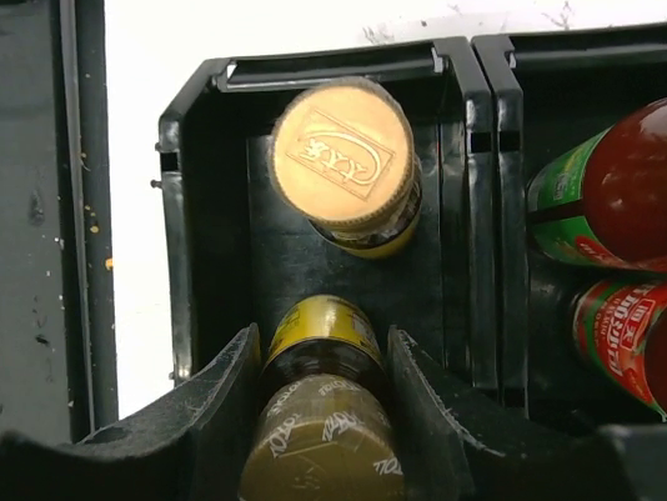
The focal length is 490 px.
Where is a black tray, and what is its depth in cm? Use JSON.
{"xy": [247, 256], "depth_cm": 25.2}
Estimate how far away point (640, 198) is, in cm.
12.8
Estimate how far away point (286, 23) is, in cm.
25.0
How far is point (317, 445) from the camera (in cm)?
9.4
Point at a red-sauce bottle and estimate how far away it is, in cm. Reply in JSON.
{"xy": [641, 198], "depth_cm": 12.8}
